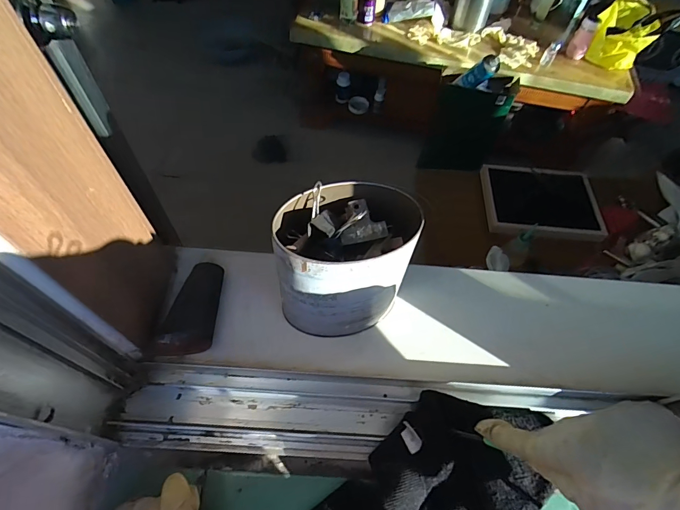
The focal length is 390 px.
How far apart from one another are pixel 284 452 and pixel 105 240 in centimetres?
23.3

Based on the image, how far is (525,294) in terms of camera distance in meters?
0.433

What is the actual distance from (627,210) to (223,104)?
6.057 ft

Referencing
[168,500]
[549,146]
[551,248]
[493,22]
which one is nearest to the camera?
[168,500]

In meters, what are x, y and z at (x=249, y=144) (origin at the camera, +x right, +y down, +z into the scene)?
(-0.409, -0.499, 1.752)

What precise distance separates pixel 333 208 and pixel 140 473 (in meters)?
0.289

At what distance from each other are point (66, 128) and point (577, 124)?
1815 millimetres

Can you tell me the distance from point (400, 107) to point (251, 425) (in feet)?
4.889

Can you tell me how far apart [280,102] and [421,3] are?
743 millimetres

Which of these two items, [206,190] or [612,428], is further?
[206,190]

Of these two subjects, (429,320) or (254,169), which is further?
(254,169)

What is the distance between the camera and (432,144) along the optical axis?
158.1cm

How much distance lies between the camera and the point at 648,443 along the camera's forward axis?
0.239 metres

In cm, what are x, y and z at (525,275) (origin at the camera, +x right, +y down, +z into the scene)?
(21.1, 2.3, 44.2)

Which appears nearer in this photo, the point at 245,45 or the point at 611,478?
the point at 611,478

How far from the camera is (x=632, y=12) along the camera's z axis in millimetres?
1313

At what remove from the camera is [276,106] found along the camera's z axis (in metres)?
1.841

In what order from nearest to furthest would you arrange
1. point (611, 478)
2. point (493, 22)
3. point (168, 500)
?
point (611, 478) < point (168, 500) < point (493, 22)

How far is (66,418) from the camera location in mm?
296

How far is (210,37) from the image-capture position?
206.0cm

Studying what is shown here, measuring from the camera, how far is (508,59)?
1.403 m

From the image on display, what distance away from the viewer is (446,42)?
4.685 feet

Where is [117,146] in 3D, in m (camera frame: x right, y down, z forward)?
(-0.522, -0.253, 0.913)
